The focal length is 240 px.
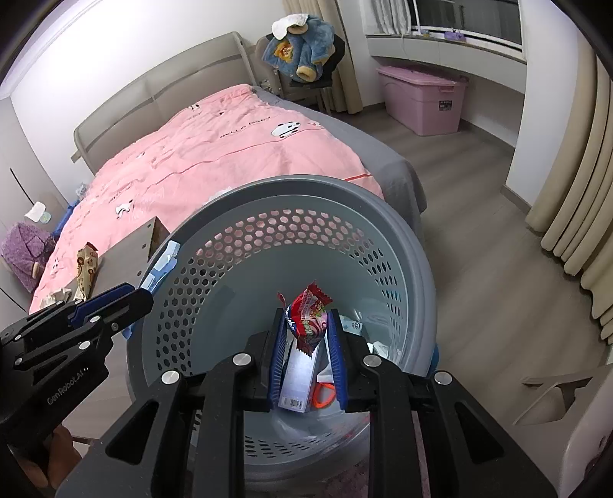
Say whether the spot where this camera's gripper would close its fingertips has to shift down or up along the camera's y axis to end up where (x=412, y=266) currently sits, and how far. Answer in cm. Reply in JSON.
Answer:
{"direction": "up", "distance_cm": 3.1}

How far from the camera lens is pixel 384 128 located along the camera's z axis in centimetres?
156.6

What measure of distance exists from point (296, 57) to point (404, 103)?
87.8 centimetres

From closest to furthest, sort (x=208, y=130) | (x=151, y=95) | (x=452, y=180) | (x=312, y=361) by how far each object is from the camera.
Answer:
(x=312, y=361), (x=208, y=130), (x=452, y=180), (x=151, y=95)

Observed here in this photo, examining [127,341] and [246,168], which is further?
[246,168]

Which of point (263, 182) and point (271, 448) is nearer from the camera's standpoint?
point (271, 448)

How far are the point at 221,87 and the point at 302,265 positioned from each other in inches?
84.84

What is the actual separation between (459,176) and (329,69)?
39.65 inches

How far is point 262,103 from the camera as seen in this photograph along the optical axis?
1037mm

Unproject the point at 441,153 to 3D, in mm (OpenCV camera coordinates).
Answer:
(873, -669, 1244)

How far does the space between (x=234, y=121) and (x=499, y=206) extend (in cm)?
133.4

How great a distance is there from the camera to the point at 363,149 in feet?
1.758

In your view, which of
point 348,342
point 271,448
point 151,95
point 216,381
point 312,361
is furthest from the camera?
point 151,95

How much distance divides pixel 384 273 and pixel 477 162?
1.516 m

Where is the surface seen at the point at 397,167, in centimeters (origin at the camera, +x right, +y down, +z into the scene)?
(20.9, -20.5, 48.9)

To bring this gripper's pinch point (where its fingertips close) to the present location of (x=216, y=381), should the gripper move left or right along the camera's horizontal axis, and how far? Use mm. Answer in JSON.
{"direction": "left", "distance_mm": 30}

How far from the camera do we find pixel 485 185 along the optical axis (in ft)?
3.275

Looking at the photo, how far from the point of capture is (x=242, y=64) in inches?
60.55

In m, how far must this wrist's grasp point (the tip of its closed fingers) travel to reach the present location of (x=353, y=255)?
0.128

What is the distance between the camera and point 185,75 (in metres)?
1.403

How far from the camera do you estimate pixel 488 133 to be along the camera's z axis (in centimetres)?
122.7

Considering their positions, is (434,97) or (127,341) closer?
(127,341)

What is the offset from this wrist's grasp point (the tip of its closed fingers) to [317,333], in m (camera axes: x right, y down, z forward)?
(0.004, 0.000, -0.021)

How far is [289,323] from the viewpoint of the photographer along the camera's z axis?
11.3cm

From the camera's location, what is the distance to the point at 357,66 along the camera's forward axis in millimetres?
1498

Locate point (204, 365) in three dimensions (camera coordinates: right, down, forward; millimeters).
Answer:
(-126, 133, 247)
